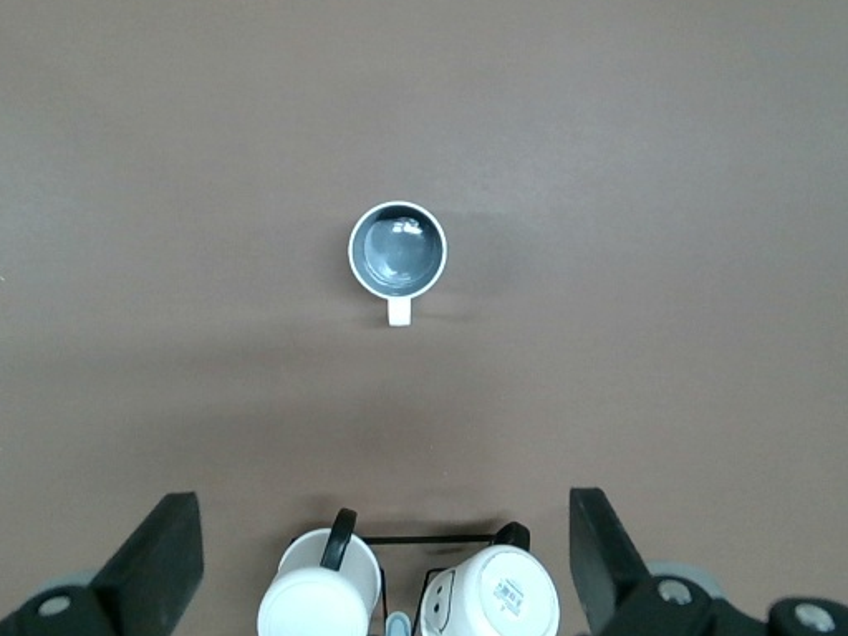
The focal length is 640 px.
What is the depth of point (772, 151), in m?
0.630
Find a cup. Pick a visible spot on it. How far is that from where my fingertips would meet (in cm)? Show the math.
Where the fingertips would meet: pixel (385, 502), depth: about 16.4 cm
Cup: pixel (322, 597), depth: about 50.4 cm
Forward = object depth - fingertip depth = 50.4 - 16.4 = 34.0 cm
Right of the fingertips: about -7.3 cm
Down from the fingertips: about 20.0 cm
Straight-line distance = sqrt(forward^2 + right^2 + down^2) = sqrt(34.0^2 + (-7.3)^2 + 20.0^2) = 40.1 cm
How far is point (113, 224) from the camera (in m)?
0.636
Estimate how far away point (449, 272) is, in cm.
63.8
